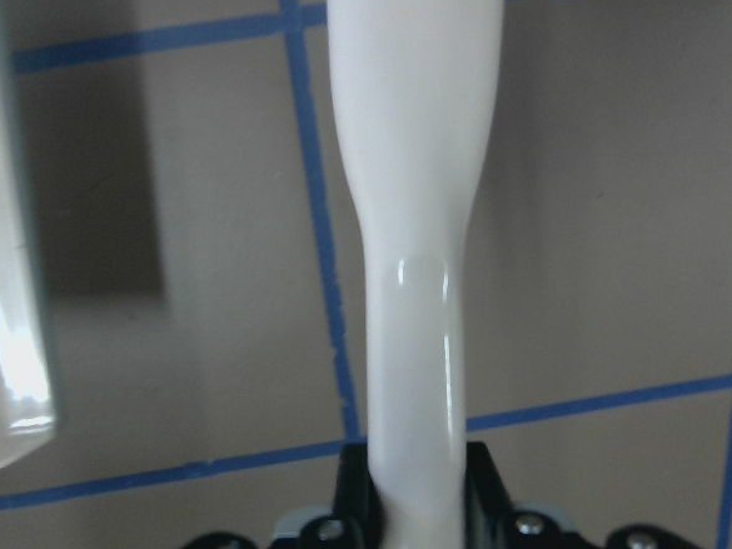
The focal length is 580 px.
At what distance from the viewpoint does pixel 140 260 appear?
12.25 inches

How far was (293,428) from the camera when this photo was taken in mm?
353

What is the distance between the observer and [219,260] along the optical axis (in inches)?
12.37

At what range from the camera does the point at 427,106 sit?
134 millimetres

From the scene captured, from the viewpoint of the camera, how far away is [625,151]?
1.016 ft

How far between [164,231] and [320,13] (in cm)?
13.7

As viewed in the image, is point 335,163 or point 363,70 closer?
point 363,70

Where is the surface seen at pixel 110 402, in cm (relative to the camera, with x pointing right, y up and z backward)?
(-14.8, -7.4, -33.9)

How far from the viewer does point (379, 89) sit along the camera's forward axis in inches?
5.26

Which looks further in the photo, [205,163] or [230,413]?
[230,413]

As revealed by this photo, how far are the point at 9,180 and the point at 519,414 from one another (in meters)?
0.31

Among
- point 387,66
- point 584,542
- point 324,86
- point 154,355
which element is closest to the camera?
point 584,542

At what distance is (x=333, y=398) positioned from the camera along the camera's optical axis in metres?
0.35

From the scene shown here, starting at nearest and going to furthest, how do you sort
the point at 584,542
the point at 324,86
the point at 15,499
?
the point at 584,542 < the point at 324,86 < the point at 15,499

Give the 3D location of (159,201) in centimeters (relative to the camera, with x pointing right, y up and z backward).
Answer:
(-10.7, 3.8, -30.1)

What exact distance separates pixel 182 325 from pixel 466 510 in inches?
8.78

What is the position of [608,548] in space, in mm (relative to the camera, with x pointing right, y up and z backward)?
(46, -52, -110)

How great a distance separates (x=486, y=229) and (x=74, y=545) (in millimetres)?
325

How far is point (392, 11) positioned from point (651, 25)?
0.22m

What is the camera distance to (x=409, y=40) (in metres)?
0.13

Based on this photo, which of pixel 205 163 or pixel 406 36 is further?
pixel 205 163

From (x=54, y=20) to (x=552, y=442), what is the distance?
0.36 meters

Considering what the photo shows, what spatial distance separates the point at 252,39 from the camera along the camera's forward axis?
0.913ft
